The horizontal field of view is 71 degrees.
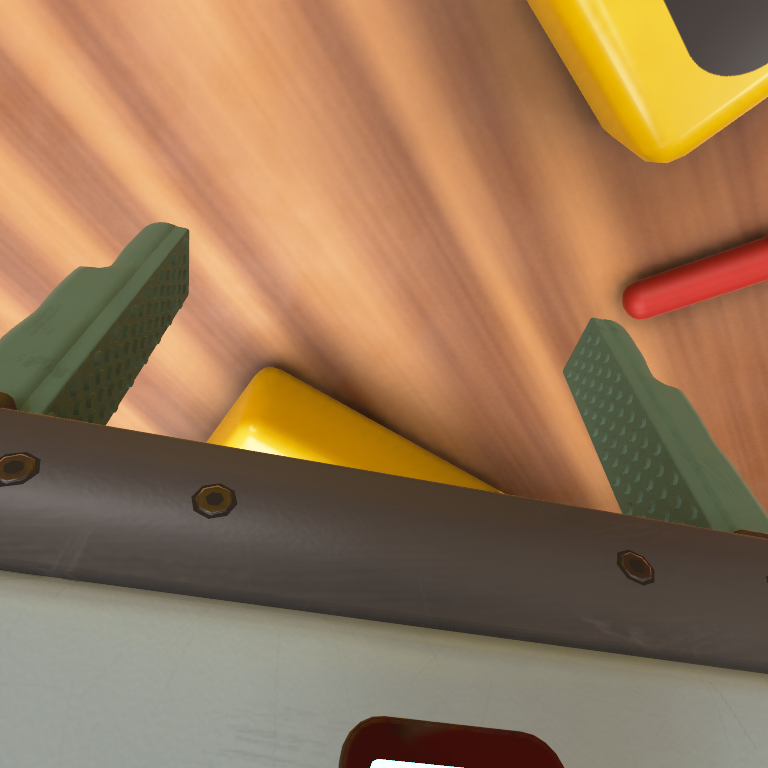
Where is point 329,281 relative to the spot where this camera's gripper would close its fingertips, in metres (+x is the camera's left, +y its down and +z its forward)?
(0.026, -0.022, 0.082)

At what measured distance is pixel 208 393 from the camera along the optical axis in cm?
27.3

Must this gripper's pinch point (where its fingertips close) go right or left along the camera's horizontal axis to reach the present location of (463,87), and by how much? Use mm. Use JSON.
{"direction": "right", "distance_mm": 26}

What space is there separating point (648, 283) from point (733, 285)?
0.031m

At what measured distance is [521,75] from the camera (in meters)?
0.185

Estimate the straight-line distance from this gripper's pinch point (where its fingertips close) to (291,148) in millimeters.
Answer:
90

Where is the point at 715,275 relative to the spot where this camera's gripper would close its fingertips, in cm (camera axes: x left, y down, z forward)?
(-12.9, -2.1, 6.2)

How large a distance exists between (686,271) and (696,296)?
0.011 m

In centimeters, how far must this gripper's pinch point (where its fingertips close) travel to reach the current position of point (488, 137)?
9.0

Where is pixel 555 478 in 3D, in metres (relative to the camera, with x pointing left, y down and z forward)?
(-0.097, 0.054, 0.306)

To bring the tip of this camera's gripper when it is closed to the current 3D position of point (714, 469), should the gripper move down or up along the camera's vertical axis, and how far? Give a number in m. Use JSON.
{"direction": "down", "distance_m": 0.039}

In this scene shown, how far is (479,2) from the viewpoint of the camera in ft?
0.567

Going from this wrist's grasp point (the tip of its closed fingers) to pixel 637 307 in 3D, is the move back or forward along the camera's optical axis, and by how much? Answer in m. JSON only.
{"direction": "forward", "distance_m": 0.071}

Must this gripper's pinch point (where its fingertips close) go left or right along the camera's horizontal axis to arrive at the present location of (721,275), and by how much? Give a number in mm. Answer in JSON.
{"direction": "right", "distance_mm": 131}

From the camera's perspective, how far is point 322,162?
203mm

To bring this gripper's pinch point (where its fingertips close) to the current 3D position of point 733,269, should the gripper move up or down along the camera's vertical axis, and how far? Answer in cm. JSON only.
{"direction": "up", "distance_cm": 2.3}

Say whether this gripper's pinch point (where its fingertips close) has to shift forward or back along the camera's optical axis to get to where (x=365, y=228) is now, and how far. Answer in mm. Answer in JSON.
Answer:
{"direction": "forward", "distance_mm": 68}

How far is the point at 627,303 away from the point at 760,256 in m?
0.050

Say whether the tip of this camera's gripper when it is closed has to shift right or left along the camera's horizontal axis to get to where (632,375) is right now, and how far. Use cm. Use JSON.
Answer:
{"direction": "right", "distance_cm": 5.8}

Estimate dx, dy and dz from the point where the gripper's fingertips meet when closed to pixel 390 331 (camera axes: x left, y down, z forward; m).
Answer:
(-0.001, -0.002, 0.097)
